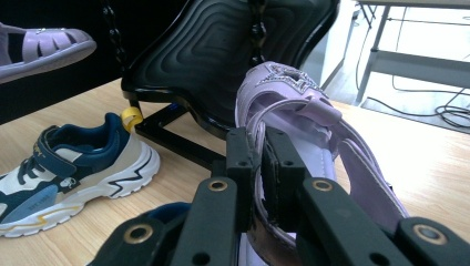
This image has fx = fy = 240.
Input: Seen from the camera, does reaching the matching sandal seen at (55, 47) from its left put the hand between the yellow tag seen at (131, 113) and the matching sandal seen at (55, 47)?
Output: No
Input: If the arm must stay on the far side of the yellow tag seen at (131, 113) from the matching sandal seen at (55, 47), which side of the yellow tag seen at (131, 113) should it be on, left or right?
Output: Right
